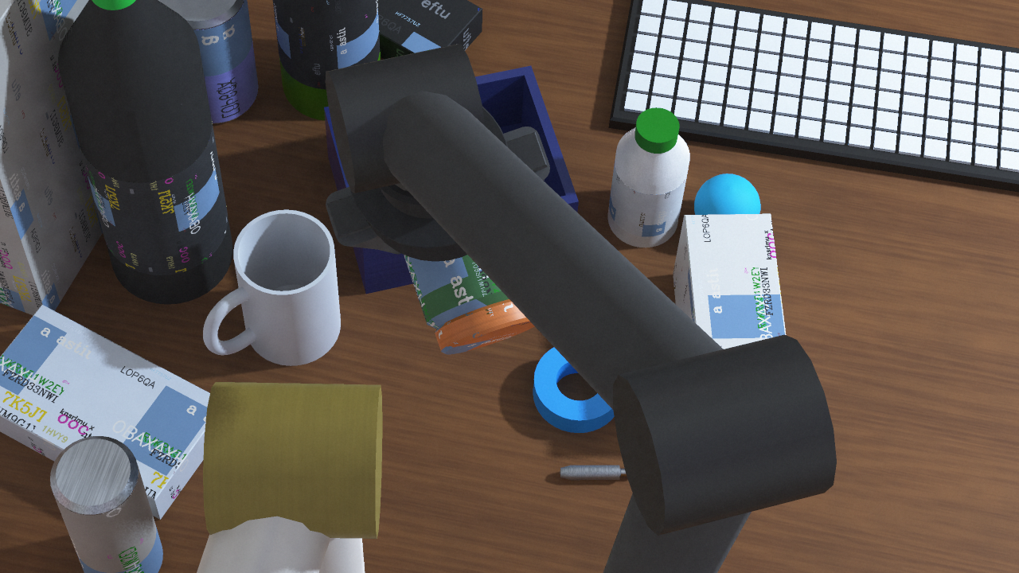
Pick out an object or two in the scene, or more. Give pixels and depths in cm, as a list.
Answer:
- can [106, 507]: 118.3 cm
- plug [592, 472]: 134.1 cm

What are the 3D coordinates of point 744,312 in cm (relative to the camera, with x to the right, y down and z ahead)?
(15.9, 1.7, 132.8)

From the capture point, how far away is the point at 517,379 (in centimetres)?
138.7

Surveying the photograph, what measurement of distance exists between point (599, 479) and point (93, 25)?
0.454m

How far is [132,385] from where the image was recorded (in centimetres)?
134.0

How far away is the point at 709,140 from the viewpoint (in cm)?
149.2

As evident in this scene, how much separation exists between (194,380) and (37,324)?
11.5cm

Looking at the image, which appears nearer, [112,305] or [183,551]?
[183,551]

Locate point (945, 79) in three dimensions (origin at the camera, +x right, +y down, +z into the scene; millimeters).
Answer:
(336, -159, 1518)

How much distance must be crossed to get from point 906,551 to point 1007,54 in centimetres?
42.9

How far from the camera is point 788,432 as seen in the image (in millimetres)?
647

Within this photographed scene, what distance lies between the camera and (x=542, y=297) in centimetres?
73.4

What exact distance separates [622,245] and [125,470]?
430mm

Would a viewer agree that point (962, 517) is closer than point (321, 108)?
Yes

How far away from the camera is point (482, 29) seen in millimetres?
1544

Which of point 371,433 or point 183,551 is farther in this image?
point 183,551

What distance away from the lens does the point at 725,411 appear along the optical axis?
2.117 ft

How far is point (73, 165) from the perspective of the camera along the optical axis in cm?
134.8
